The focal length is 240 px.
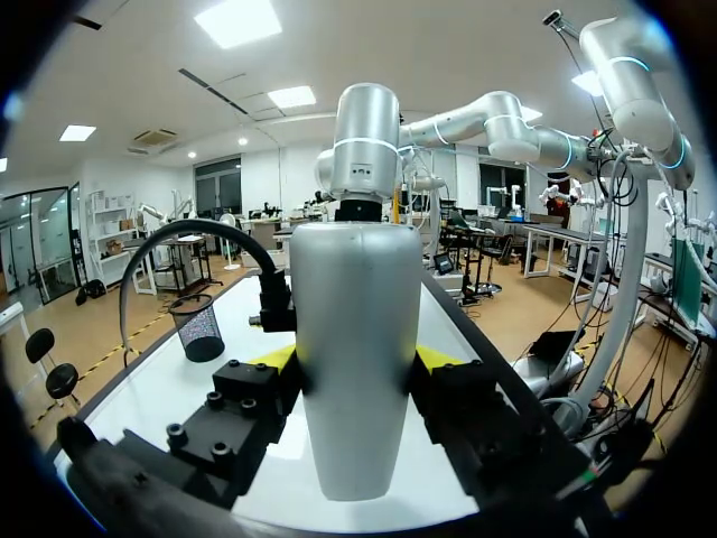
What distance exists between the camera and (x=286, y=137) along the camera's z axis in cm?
439.5

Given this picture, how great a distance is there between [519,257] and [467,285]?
2.017 meters

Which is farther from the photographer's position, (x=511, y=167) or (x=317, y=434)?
(x=511, y=167)

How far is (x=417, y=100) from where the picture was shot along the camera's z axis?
2964 millimetres

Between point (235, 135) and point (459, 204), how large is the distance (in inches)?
202.44

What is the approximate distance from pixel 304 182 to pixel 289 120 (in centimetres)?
177.0

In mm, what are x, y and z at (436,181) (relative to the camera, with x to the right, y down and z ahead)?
(739, -770, 2067)

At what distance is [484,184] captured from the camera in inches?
196.36

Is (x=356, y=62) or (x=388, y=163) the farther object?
(x=356, y=62)

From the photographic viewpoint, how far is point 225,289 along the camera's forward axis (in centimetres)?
66.6

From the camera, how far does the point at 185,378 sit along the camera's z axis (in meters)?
0.265

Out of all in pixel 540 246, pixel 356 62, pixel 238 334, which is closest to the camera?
pixel 238 334

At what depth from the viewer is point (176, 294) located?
2.540 meters

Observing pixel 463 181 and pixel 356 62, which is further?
pixel 463 181

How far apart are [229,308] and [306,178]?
504.6 cm

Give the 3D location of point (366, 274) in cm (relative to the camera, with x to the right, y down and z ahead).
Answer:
(0.3, 0.4, 7.9)

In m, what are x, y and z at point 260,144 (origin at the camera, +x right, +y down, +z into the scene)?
(-2.242, -2.714, 4.623)

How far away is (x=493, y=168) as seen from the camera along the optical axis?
191.99 inches

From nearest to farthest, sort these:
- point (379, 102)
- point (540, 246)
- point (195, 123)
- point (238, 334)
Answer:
1. point (379, 102)
2. point (238, 334)
3. point (195, 123)
4. point (540, 246)

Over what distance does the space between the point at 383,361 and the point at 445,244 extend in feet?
9.255

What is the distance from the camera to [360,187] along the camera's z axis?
11.87 inches

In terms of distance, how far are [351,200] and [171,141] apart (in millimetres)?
5065

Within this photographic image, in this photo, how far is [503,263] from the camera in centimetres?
362.3
